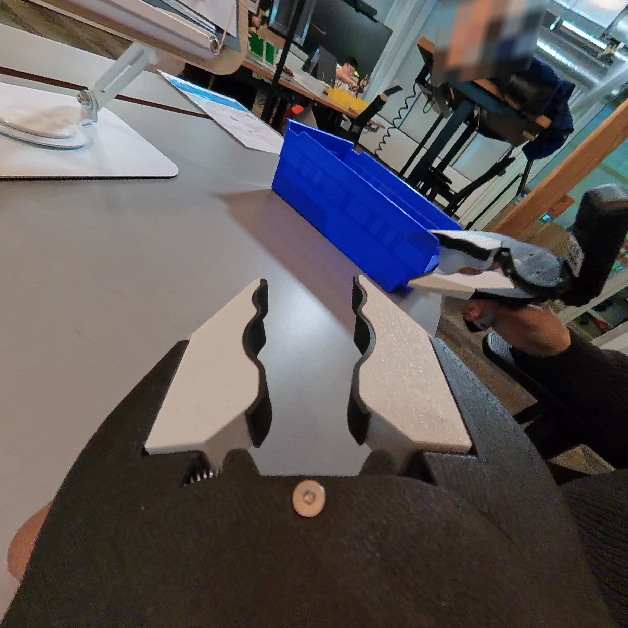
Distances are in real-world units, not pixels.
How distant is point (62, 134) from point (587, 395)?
2.155ft

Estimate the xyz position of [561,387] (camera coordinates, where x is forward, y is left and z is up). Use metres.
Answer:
(0.359, -0.321, -0.094)

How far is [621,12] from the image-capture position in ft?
9.95

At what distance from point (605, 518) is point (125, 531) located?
0.33 metres

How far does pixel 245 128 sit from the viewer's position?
624mm

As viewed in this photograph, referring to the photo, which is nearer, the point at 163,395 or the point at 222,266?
the point at 163,395

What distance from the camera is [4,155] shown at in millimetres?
226

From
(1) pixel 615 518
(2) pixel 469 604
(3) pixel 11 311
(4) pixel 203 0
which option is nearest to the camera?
(2) pixel 469 604

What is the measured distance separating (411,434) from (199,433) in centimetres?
5.0

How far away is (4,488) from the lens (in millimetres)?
114

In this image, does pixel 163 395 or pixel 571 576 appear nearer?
pixel 571 576

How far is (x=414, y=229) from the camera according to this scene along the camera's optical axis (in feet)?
1.14

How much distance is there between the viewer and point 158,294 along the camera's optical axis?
0.700 feet

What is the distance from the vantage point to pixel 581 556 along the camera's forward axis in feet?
0.15

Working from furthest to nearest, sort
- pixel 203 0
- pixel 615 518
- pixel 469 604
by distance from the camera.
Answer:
pixel 203 0 → pixel 615 518 → pixel 469 604

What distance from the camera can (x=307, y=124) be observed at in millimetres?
2929

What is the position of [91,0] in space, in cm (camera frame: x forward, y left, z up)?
(17.5, 14.3, 20.3)

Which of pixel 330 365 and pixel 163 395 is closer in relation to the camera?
pixel 163 395

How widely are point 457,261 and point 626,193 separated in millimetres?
153

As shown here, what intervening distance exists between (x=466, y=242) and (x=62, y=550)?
38.4 centimetres

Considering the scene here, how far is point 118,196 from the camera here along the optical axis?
264mm

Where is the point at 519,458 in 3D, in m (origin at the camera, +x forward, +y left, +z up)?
(0.061, -0.045, -0.032)

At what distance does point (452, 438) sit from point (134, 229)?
28.6 centimetres
